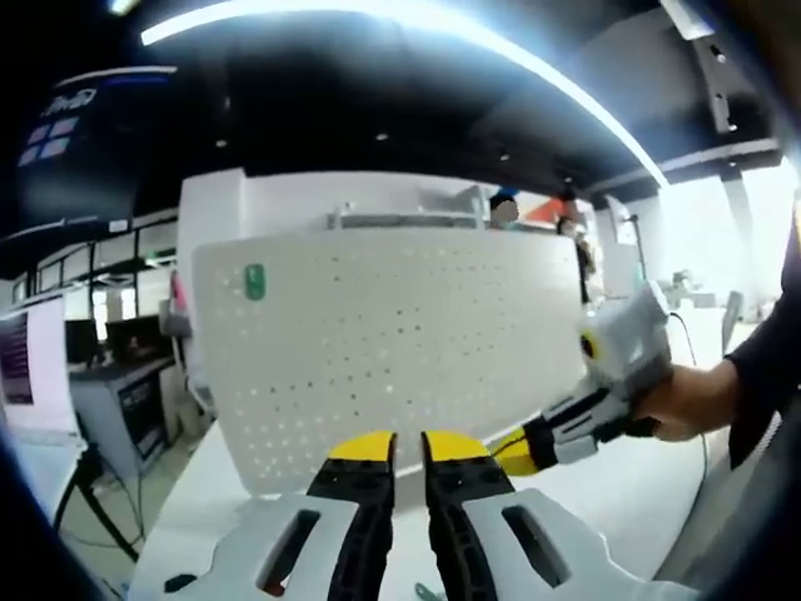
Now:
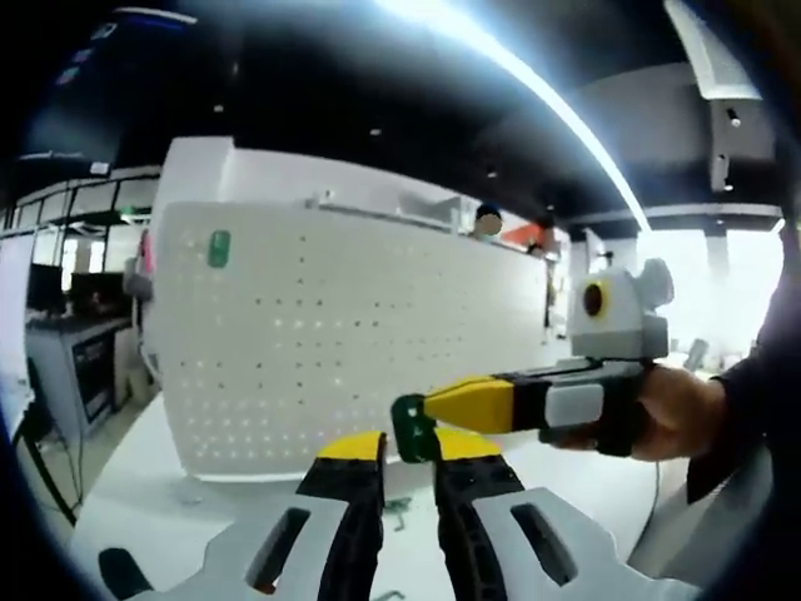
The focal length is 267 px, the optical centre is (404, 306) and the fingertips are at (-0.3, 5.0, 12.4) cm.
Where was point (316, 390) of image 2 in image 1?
[369, 399]
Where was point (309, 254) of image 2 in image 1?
[343, 273]
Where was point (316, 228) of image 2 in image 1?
[345, 247]
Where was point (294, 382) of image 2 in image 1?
[347, 395]
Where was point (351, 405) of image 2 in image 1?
[405, 409]
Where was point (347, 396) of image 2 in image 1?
[400, 401]
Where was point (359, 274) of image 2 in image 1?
[394, 283]
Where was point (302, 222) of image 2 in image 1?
[331, 243]
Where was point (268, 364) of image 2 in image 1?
[319, 382]
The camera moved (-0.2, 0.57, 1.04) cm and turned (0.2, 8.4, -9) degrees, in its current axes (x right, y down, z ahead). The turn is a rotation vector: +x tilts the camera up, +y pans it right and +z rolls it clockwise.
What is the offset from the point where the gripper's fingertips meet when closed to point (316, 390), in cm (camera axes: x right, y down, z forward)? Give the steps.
Match in image 1: (369, 399)
Lens distortion: small
Without the rotation = (369, 399) rotated by (-0.2, -8.4, 9) degrees = (313, 393)
Shift in x = 313 − 316 = -3 px, too small to triangulate
Depth ≈ 32.1 cm
Right of the camera ≈ -11.4 cm
Down from the camera ≈ 10.8 cm
From the fingertips = (right, down, depth) − fingertips = (-11.4, 10.8, 32.1) − (-0.3, 5.0, 12.4) = (-11.1, 5.8, 19.7) cm
Is that point where the fingertips would close? no
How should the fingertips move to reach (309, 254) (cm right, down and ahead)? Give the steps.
Match in image 1: (343, 273)
Lens distortion: small
Without the rotation = (343, 273) rotated by (-0.2, -8.4, 9) degrees = (307, 260)
Shift in y = 260 − 254 = 6 px, too small to triangulate
Depth ≈ 30.6 cm
Right of the camera ≈ -11.5 cm
Down from the camera ≈ -6.3 cm
From the fingertips = (right, down, depth) − fingertips = (-11.5, -6.3, 30.6) − (-0.3, 5.0, 12.4) = (-11.2, -11.3, 18.2) cm
Is that point where the fingertips would close? no
